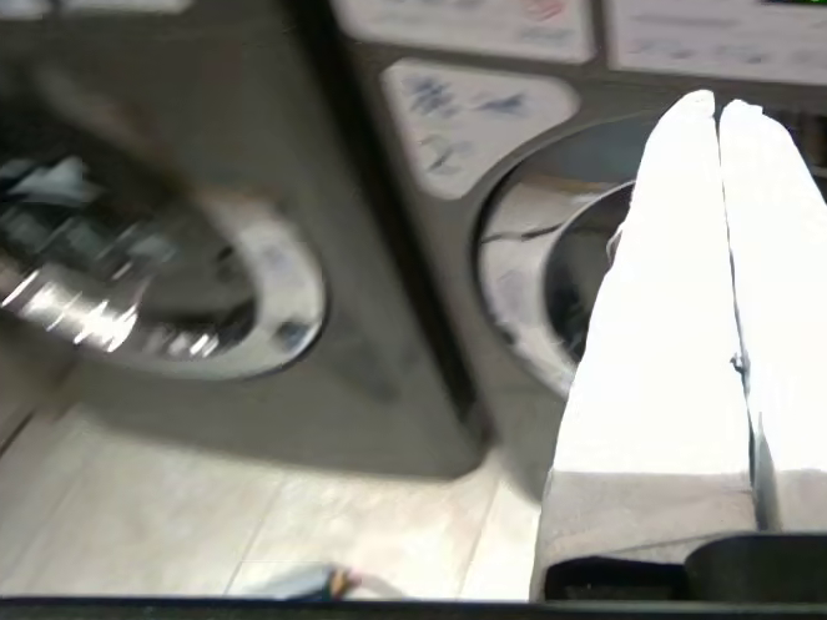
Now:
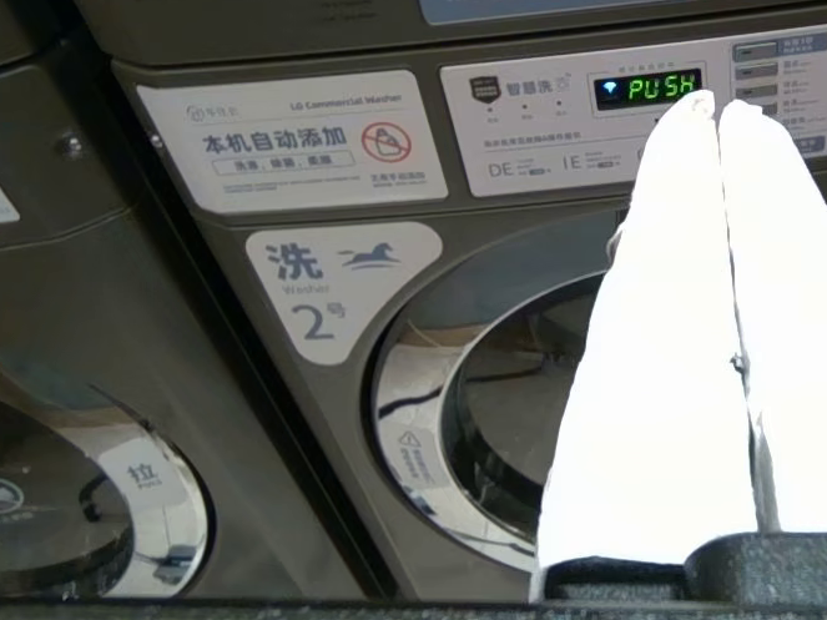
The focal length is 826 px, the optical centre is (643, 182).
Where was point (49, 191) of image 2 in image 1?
out of view
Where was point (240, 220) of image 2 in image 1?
[383, 47]
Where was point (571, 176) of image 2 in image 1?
[716, 66]
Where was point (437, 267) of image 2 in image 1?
[566, 127]
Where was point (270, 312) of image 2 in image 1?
[399, 138]
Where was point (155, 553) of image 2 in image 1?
[275, 320]
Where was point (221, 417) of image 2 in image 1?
[344, 219]
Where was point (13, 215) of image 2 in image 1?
[180, 3]
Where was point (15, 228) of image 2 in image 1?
[181, 16]
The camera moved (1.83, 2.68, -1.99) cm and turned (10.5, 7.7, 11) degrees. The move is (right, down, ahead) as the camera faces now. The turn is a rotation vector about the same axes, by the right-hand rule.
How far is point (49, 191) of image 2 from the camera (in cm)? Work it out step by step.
Match in image 1: out of view, so can't triangulate
Depth ≈ 58.7 cm
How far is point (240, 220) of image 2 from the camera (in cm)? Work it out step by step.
Match in image 1: (383, 47)
Lens distortion: small
Without the rotation = (383, 47) rotated by (-10.5, -7.7, -11) degrees = (250, 261)
Parallax in y = 261 − 220 = 41 px
Pixels from centre = 261 − 182 = 79 px
Depth = (focal length × move down − pixels from centre × move ahead) / parallax = (826 × 2.68 − 79 × (-1.99)) / 41 = (2213.68 − (-157.21)) / 41 = 2370.89 / 41 = 57.8 cm
